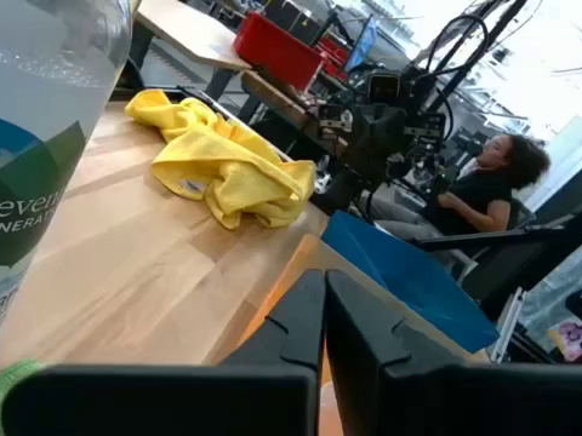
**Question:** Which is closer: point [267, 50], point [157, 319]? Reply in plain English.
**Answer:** Point [157, 319] is in front.

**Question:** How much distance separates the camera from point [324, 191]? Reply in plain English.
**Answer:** Estimated at 779 mm.

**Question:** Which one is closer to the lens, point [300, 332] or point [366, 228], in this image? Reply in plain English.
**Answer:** That's point [300, 332].

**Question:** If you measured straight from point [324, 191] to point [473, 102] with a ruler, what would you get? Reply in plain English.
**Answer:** Roughly 4471 mm.

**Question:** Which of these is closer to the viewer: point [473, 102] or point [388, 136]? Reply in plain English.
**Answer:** Point [388, 136] is the nearer one.

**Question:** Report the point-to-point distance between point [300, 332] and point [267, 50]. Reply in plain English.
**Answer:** About 2188 mm, straight-line.

